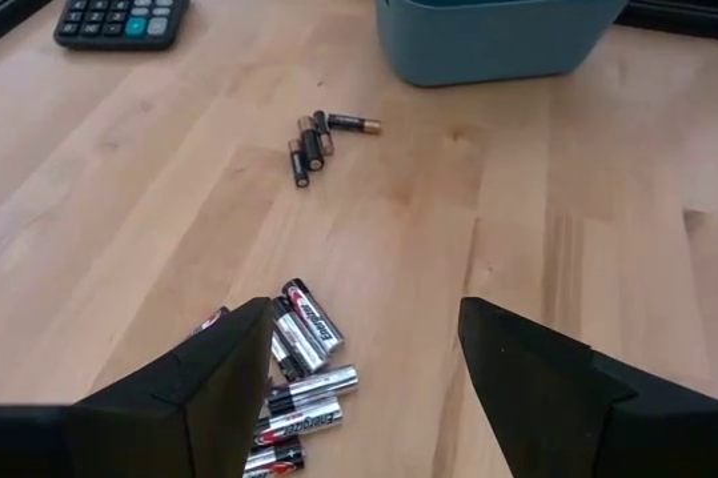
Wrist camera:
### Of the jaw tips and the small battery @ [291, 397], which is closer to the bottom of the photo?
the small battery @ [291, 397]

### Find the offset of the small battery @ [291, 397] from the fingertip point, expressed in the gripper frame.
32 mm to the left / 97 mm down / 89 mm forward

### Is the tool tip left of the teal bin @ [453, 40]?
yes

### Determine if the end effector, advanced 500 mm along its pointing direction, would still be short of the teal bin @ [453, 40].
no

